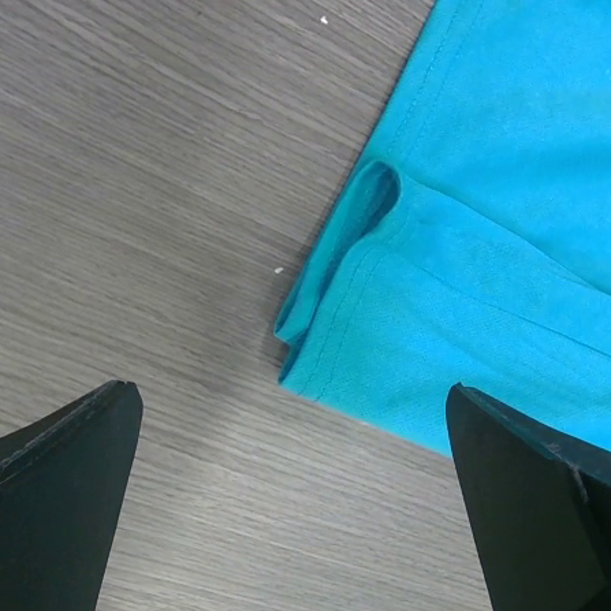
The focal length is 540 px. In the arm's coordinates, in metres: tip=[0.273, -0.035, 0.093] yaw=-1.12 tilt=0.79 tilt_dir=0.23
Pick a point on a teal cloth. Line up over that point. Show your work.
Teal cloth: at (529, 242)
Going straight down, the gripper lands at: (253, 353)
Gap right in the image ≈ 0.126 m
Gap up in the image ≈ 0.048 m
Image right, in the arm's axes = (cos(yaw), sin(yaw)) = (cos(-1.12), sin(-1.12)) = (0.436, -0.900)
Image up, in the arm's axes = (-sin(yaw), cos(yaw)) = (0.900, 0.436)
Move = gap right * image right + gap up * image up = 0.126 * (0.436, -0.900) + 0.048 * (0.900, 0.436) = (0.098, -0.092) m
Goal = tip + move = (0.273, -0.035) + (0.098, -0.092) = (0.371, -0.127) m
Length of the move = sqrt(0.098^2 + (-0.092)^2) = 0.134 m
Lined up to begin with (within 0.02 m)? 0.134 >= 0.02, so no
